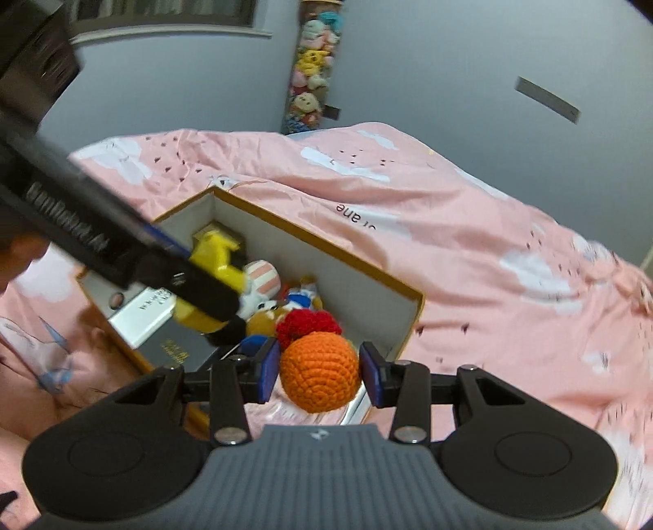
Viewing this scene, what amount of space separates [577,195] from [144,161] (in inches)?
80.64

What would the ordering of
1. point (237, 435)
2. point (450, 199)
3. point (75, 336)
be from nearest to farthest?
1. point (237, 435)
2. point (75, 336)
3. point (450, 199)

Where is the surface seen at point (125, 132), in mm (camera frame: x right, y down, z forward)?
(-920, -667, 1108)

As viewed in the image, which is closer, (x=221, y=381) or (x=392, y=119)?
(x=221, y=381)

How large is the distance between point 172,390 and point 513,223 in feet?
2.268

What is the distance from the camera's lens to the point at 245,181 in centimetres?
55.1

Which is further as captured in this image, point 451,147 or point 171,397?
point 451,147

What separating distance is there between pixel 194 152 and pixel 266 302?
45.4cm

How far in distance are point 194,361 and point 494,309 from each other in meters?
0.443

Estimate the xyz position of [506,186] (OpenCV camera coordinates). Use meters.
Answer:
(1.123, -0.530, 1.553)

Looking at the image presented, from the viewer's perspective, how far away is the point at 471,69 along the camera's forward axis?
1328mm

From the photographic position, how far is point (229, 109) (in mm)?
1567

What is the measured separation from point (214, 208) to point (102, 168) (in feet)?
0.758

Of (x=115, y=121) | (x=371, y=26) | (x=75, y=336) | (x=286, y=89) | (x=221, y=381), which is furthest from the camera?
(x=286, y=89)

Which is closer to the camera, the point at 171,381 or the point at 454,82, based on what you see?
the point at 171,381

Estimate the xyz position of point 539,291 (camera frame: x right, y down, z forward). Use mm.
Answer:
(434, 35, 492)

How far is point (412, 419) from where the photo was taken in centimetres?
6.3

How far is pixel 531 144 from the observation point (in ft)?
4.425

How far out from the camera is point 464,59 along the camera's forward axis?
131.6 centimetres

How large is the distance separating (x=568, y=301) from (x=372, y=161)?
0.640 meters

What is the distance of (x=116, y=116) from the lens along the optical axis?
40.19 inches

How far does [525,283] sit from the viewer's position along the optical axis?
0.494 m

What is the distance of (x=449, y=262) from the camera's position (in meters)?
0.470
